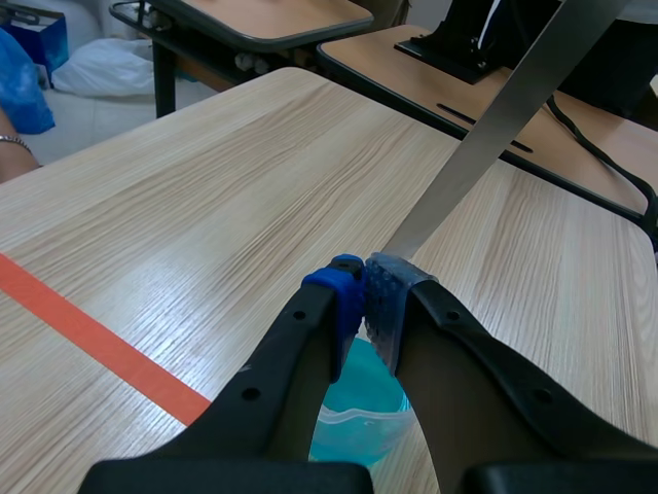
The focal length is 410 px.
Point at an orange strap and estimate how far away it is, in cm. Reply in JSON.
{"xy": [160, 386], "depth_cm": 26.3}
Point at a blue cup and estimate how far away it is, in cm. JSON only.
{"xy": [366, 416], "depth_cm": 18.4}
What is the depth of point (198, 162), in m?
0.438
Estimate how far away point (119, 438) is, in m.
0.237
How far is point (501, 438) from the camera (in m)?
0.063
